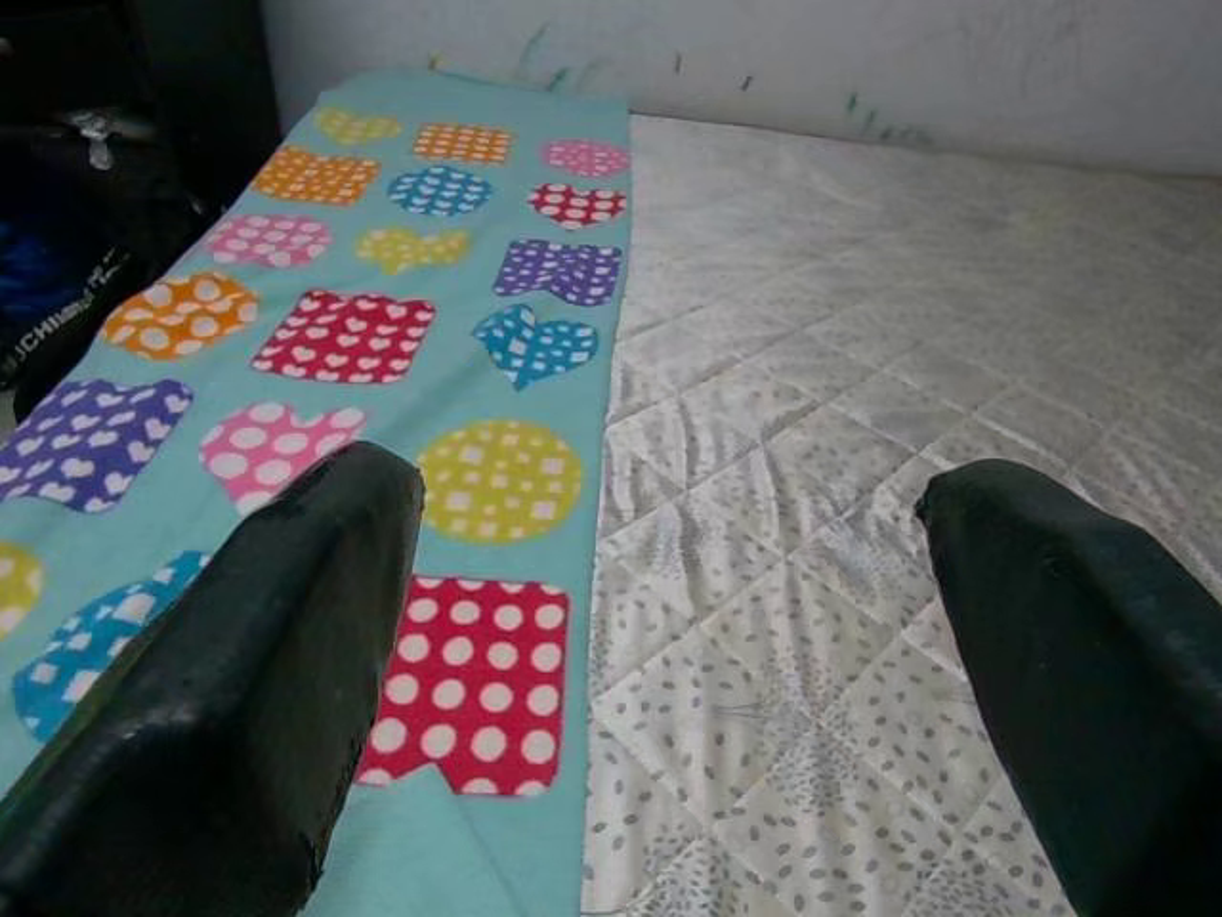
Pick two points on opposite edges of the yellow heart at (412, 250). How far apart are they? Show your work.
Actual span: about 11.9 cm
Edges: (358, 250), (466, 250)
Apparent span = 466 - 358 = 108 px
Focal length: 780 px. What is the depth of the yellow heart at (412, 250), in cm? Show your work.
Distance = focal length * actual span / apparent span = 780 * 11.9 / 108 = 85.9 cm
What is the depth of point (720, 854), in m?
0.42
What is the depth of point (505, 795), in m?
0.43
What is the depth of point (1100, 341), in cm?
91.0
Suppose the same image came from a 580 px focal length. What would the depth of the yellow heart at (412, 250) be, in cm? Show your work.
Distance = focal length * actual span / apparent span = 580 * 11.9 / 108 = 63.9 cm
